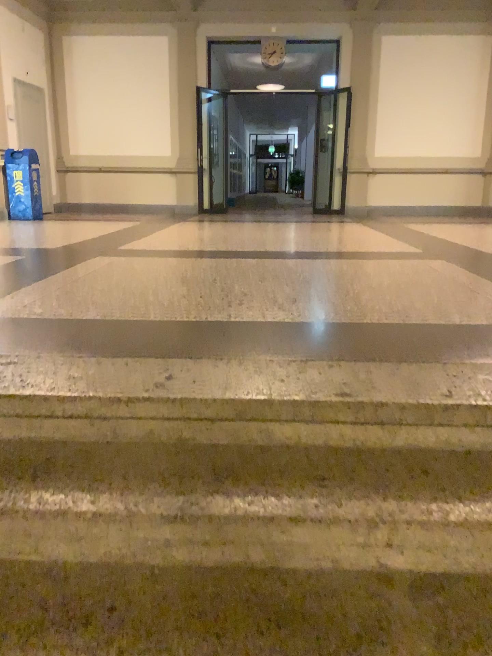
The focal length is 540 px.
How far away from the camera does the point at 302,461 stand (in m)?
1.52

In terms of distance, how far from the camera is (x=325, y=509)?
4.20 ft

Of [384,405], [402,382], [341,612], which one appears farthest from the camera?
[402,382]

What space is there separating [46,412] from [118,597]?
592 mm

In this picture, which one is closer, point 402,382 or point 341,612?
point 341,612

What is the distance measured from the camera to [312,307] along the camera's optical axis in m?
2.60

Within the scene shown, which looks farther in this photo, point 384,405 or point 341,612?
point 384,405

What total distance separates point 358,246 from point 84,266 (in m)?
2.24

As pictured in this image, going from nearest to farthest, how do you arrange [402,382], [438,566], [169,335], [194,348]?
1. [438,566]
2. [402,382]
3. [194,348]
4. [169,335]

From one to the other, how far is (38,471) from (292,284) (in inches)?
76.2

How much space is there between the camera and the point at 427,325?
2.34m

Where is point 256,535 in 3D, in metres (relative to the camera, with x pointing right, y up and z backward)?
(0.03, -0.52, -1.32)

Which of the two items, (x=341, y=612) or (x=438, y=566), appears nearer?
(x=341, y=612)

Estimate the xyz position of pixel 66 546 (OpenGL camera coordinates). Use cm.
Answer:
(-44, -55, -133)

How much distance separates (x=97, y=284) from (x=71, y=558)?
6.60ft

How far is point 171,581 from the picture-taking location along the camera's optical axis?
1273 millimetres

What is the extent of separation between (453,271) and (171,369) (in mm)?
2567

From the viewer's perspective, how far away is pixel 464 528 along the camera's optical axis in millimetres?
1278

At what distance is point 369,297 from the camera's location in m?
2.85

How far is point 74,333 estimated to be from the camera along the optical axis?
215cm

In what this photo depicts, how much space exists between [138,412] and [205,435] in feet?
0.67

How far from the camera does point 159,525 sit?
50.7 inches

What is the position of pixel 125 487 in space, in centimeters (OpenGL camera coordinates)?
(-31, -43, -140)
